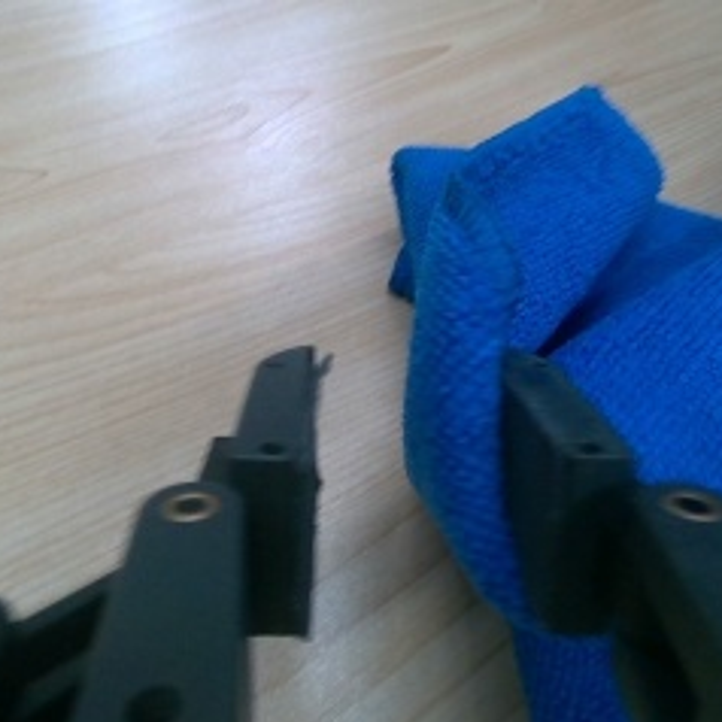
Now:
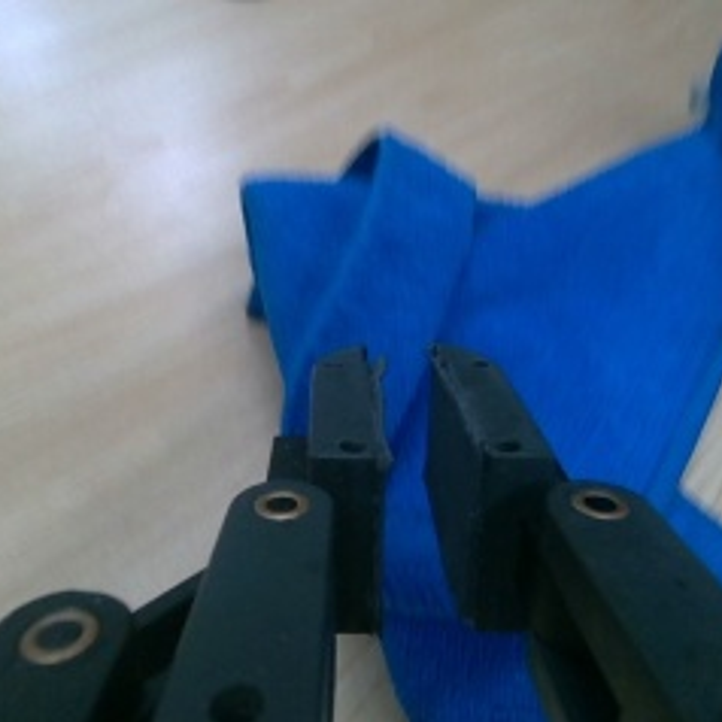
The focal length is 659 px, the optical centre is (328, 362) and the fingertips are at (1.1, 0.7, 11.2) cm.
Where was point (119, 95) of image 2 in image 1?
[267, 37]
